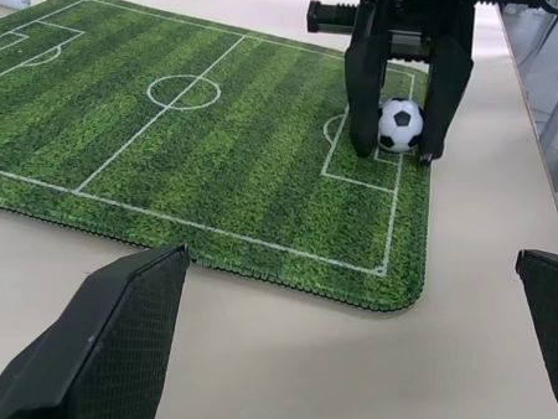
Tell me the distance from the viewpoint to point (451, 104). Tell me briefly.

I'd estimate 20.2 centimeters.

Depth estimate for point (27, 35), please. Tell me briefly.

It's about 27.3 centimeters away.

How far does the camera sit from point (282, 398)? Tell me briefly.

About 12.5 centimeters.

Range to point (169, 16)? Tell me briefly.

Approximately 32.0 centimeters.

